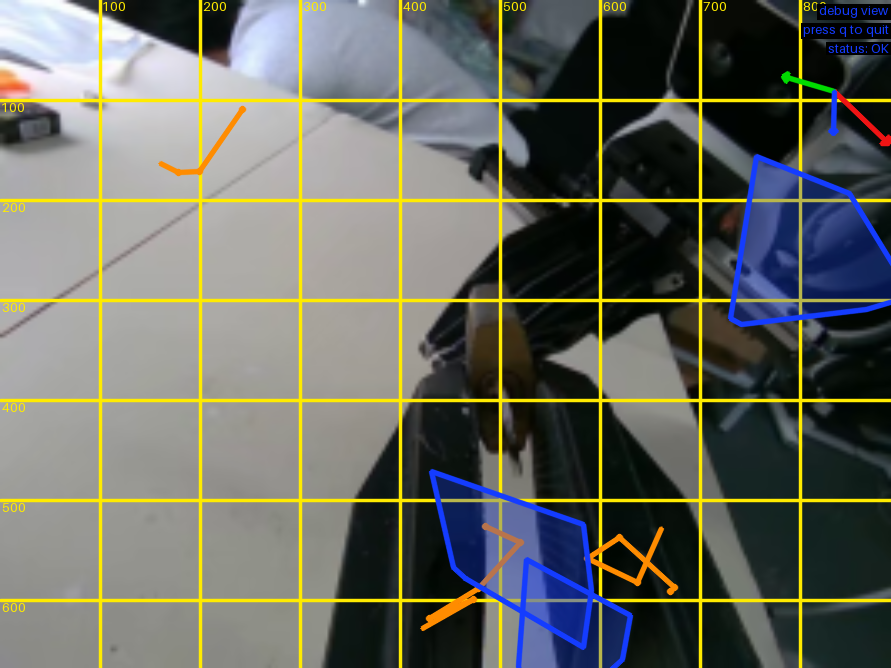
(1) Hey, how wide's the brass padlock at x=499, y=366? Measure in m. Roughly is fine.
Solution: 0.01 m.
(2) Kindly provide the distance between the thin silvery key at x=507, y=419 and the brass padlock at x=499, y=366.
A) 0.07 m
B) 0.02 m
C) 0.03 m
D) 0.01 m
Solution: D)
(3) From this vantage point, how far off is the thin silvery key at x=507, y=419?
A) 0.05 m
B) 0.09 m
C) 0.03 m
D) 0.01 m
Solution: B)
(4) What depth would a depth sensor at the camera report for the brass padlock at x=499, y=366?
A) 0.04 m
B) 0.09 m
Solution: B)
